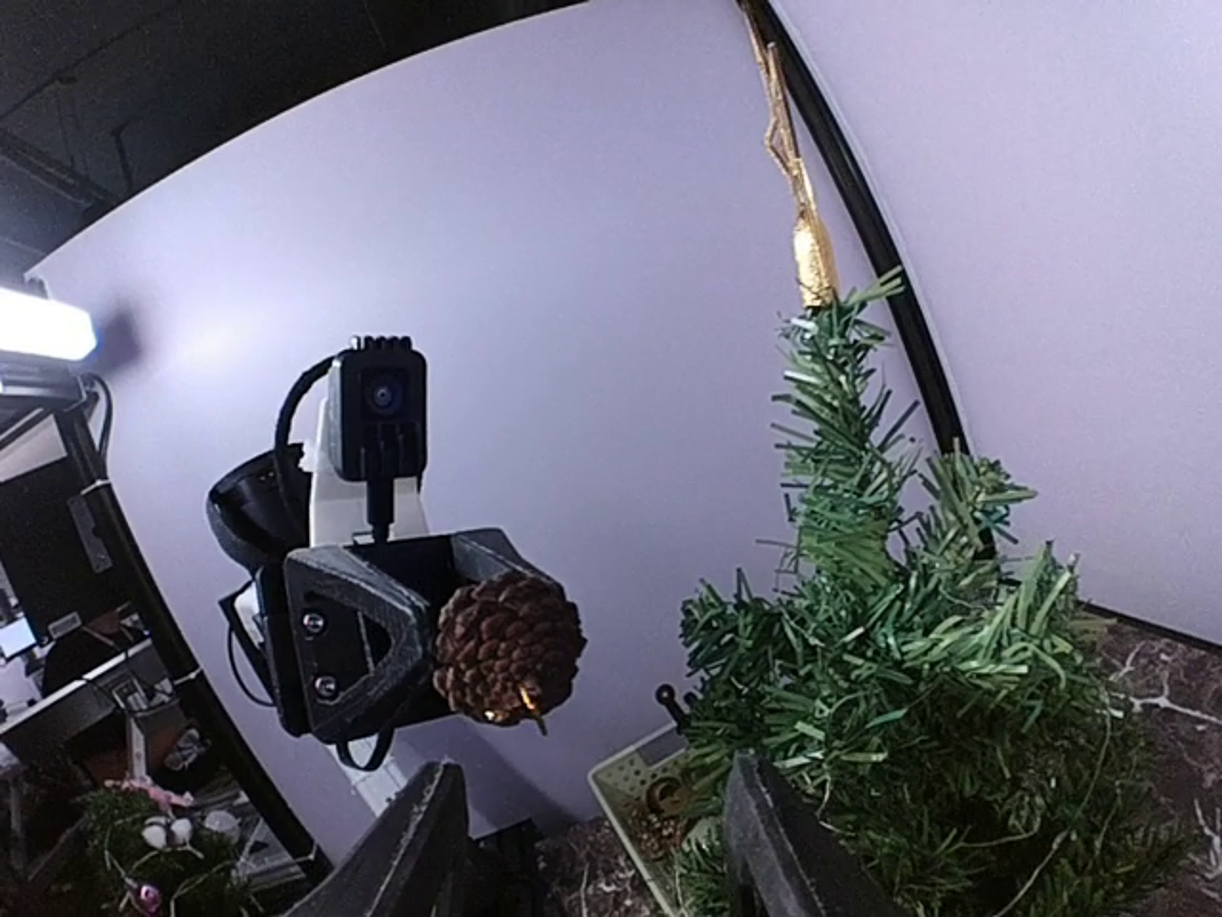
Question: Suppose the image were accidentally flipped horizontally. Would the pinecone then show up to the left or right of the tree?
Answer: Right.

Question: In pixel coordinates, is x of the tree minus x of the pinecone positive or negative?
Answer: Positive.

